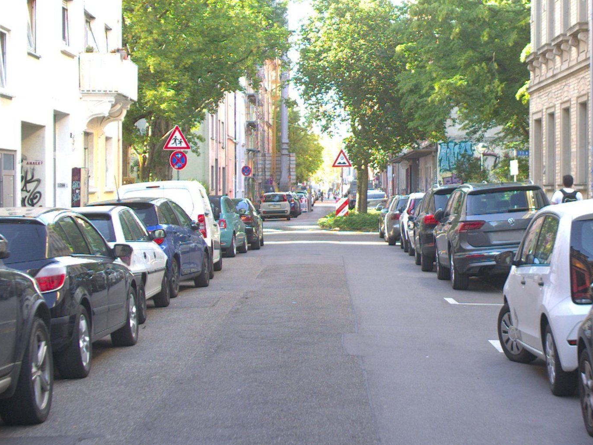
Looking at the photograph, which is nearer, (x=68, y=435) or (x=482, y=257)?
(x=68, y=435)

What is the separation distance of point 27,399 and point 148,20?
41541mm

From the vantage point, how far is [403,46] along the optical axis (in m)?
58.0

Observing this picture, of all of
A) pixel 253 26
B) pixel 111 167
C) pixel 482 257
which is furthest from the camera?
pixel 253 26

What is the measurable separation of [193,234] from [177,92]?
2574 cm

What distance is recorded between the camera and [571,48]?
35417mm

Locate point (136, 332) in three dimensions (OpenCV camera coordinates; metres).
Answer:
(-1.59, 1.09, 14.92)

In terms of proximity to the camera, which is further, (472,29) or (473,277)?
(472,29)

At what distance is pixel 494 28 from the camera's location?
46.4m

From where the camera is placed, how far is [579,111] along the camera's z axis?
3549 cm

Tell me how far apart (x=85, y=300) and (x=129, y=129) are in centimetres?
3275

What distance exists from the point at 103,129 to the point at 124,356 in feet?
87.0

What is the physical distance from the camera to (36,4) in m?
30.9

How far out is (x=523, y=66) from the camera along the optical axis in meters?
47.4

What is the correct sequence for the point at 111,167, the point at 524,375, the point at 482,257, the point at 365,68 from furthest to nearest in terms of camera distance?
the point at 365,68
the point at 111,167
the point at 482,257
the point at 524,375

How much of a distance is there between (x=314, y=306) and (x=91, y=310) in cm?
706

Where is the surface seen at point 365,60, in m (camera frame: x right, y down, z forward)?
(2.72, -6.36, 58.76)

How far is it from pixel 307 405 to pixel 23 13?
2067 centimetres

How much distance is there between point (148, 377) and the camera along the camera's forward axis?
12.4 m

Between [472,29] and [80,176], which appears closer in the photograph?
[80,176]

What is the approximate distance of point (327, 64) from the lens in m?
59.4

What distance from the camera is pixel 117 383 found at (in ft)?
39.5

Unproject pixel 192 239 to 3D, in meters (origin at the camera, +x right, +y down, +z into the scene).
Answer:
(-1.54, 0.24, 22.06)
